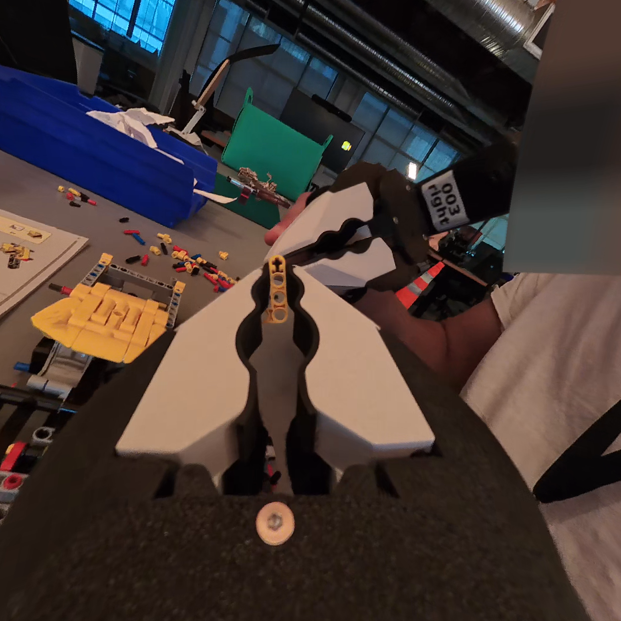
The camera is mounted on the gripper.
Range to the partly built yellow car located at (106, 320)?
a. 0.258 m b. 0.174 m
b. 0.174 m
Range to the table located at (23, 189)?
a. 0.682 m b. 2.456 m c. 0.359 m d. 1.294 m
c. 0.359 m
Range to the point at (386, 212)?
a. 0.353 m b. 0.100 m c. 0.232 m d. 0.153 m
c. 0.232 m
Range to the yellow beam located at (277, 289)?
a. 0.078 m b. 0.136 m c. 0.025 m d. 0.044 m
b. 0.136 m
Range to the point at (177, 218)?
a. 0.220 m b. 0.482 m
b. 0.482 m
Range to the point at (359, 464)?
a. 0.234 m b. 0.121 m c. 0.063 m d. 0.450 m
c. 0.063 m
